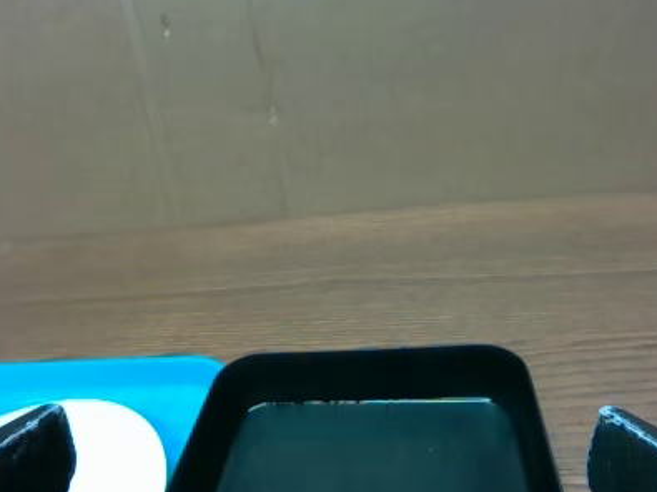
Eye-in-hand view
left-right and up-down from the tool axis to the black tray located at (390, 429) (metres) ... 0.04 to the right; 0.17 down
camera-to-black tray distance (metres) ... 0.33
